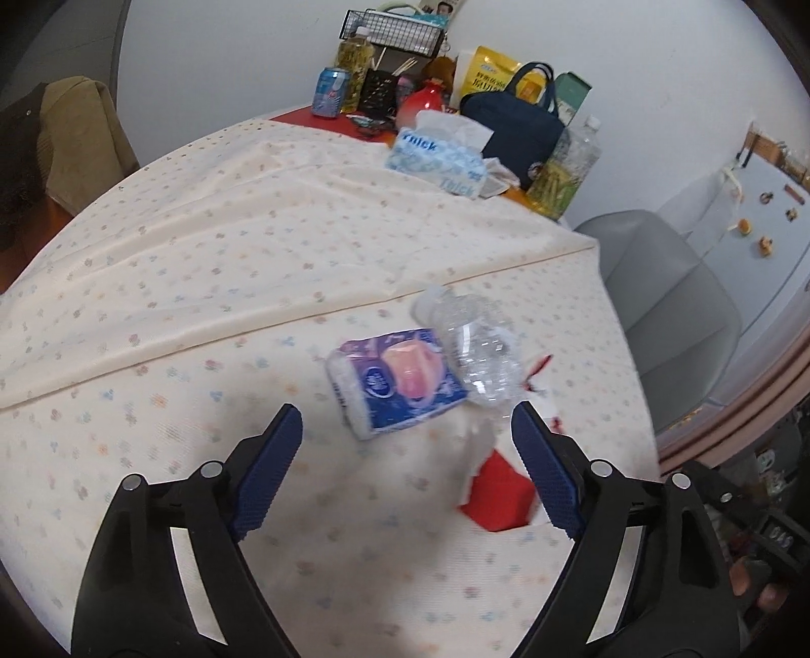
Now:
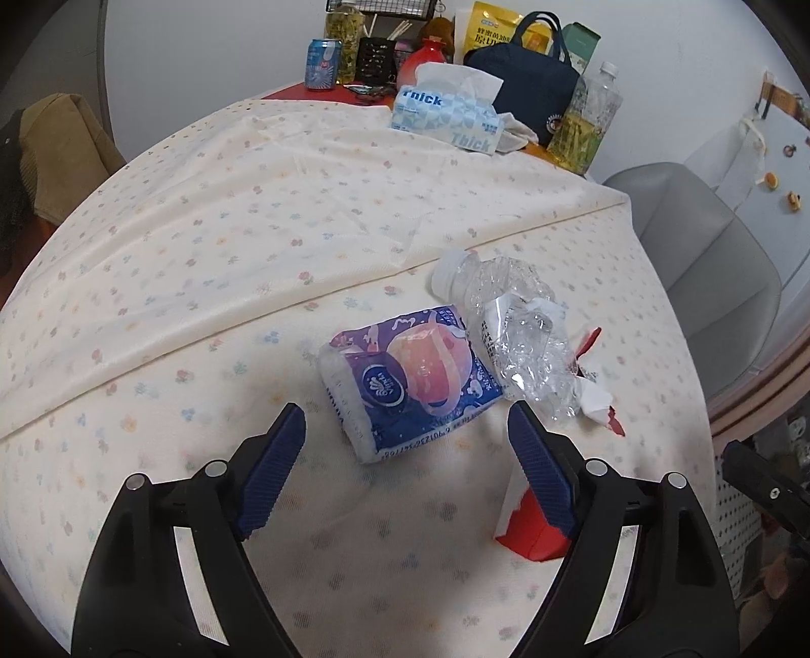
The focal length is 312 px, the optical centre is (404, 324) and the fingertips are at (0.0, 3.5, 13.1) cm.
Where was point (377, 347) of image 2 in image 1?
[375, 354]
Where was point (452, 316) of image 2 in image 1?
[431, 336]
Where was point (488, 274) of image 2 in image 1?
[461, 306]
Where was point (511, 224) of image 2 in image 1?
[484, 265]
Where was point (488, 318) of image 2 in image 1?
[458, 339]
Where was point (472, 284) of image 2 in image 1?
[448, 313]
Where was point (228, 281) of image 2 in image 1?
[253, 291]
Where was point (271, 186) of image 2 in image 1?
[284, 212]
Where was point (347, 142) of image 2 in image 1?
[351, 179]
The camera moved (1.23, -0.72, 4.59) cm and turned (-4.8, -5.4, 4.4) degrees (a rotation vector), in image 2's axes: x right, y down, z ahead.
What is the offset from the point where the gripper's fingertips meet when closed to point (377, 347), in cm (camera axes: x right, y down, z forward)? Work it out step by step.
Match in image 1: (375, 354)
Lens distortion: small
Corrected for the turn = (375, 354) rotated by (4.8, 5.4, -4.4) degrees = (406, 329)
Disparity in x = 406 − 377 = 29 px
Pixels from centre = 406 − 404 = 2 px
Depth = (focal length × move right − pixels from centre × move ahead) / disparity = (312 × 1.23 − 2 × 4.59) / 29 = (383.76 − 9.18) / 29 = 374.58 / 29 = 12.9 cm
Right of the camera = (x − centre x) × depth / focal length = (377 − 404) × 12.9 / 312 = -1.1 cm
Down from the camera = (y − centre y) × depth / focal length = (347 − 324) × 12.9 / 312 = 1.0 cm
From the fingertips = (right, down, depth) − fingertips = (-1.1, 1.0, 12.9) − (0.0, 3.5, 13.1) = (-1.1, -2.5, -0.2) cm
Between the fingers? no
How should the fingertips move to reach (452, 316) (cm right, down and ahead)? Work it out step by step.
Match in image 1: (431, 336)
Lens distortion: small
Corrected for the turn = (431, 336) rotated by (4.8, 5.4, -4.4) degrees = (461, 307)
Disparity in x = 461 − 452 = 9 px, too small to triangulate
Depth by eye ≈ 14.9 cm
Right of the camera = (x − centre x) × depth / focal length = (452 − 404) × 14.9 / 312 = 2.3 cm
Down from the camera = (y − centre y) × depth / focal length = (316 − 324) × 14.9 / 312 = -0.4 cm
From the fingertips = (right, down, depth) − fingertips = (2.3, -0.4, 14.9) − (0.0, 3.5, 13.1) = (2.3, -3.9, 1.8) cm
Between the fingers? no
